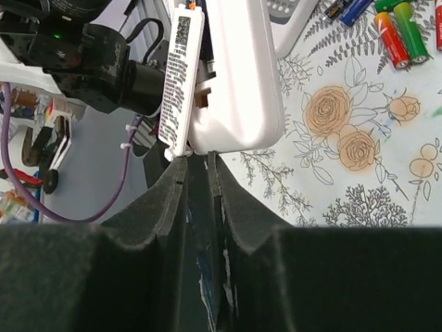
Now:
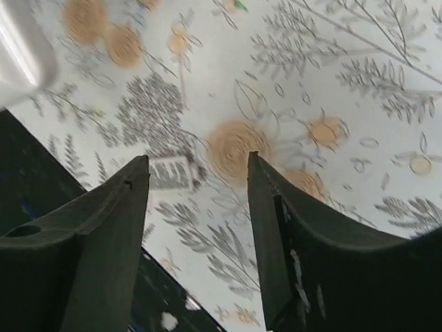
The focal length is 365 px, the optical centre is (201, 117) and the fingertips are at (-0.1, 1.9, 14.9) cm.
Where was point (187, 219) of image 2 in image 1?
out of view
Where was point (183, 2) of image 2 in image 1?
out of view
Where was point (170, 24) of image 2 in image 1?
[421, 145]
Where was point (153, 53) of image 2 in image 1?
[388, 167]
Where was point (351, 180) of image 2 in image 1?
out of view
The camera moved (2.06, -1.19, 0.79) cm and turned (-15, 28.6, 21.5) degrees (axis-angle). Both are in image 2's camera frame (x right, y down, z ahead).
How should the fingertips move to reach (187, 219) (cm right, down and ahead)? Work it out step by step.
In image 1: out of view, so can't triangulate
Depth: about 24.8 cm
Right of the camera = (x - centre x) * depth / focal length = (187 - 201) * 24.8 / 365 = -1.0 cm
Down from the camera = (y - centre y) * depth / focal length = (219 - 117) * 24.8 / 365 = 6.9 cm
Offset = (right, down, depth) - fingertips = (-1.0, 6.9, 24.8) - (-0.1, 1.9, 14.9) = (-0.9, 5.0, 9.9) cm
Between the fingers? no
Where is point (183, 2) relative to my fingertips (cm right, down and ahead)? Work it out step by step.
In image 1: out of view, so can't triangulate
Depth: about 22.4 cm
Right of the camera = (x - centre x) * depth / focal length = (183 - 201) * 22.4 / 365 = -1.1 cm
Down from the camera = (y - centre y) * depth / focal length = (2 - 117) * 22.4 / 365 = -7.1 cm
Offset = (right, down, depth) - fingertips = (-1.1, -7.1, 22.4) - (-0.1, 1.9, 14.9) = (-1.0, -9.0, 7.5) cm
Between the fingers? no
